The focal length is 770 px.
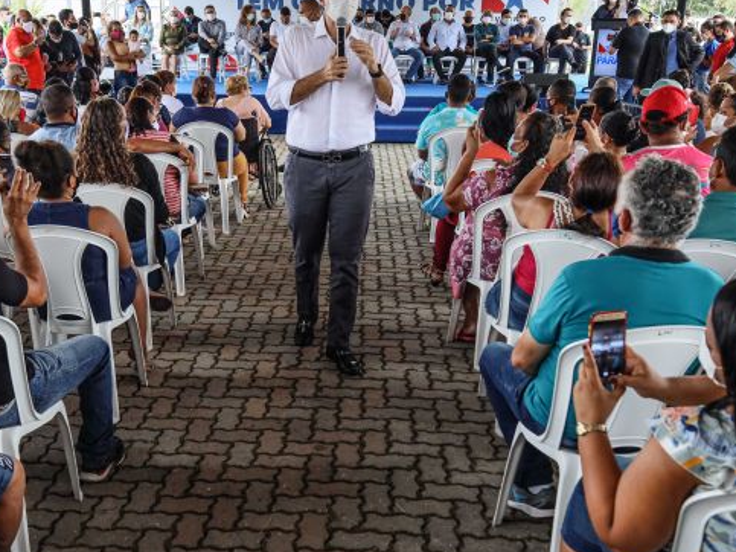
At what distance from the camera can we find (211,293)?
5026mm

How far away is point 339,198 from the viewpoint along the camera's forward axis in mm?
3767

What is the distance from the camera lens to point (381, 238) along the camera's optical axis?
6.34 meters

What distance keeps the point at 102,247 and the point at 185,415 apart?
2.80ft

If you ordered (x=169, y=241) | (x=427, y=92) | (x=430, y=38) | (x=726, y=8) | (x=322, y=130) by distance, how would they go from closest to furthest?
(x=322, y=130) < (x=169, y=241) < (x=427, y=92) < (x=430, y=38) < (x=726, y=8)

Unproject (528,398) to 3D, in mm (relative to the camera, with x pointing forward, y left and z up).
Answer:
(2452, -495, -386)

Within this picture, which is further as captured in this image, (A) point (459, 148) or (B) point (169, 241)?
(A) point (459, 148)

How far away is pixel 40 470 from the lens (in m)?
2.95

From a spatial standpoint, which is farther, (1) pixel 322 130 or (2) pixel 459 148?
(2) pixel 459 148

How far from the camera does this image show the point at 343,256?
12.5ft

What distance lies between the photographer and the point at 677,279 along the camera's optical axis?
7.13 feet

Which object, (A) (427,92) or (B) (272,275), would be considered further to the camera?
(A) (427,92)

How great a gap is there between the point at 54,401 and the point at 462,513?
59.4 inches

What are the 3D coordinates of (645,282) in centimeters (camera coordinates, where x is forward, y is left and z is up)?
(217, -74, -2)

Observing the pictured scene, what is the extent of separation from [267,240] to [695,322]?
443cm

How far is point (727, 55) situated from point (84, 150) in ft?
28.5

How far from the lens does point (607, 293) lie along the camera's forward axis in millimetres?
2175

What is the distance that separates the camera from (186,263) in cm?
562

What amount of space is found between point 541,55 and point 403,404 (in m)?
13.4

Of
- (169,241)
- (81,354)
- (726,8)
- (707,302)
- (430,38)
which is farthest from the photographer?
(726,8)

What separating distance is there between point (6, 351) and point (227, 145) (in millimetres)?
4001

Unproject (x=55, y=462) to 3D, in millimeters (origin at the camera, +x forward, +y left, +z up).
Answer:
(3012, 1276, -762)

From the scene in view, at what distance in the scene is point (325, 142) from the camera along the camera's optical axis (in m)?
3.71
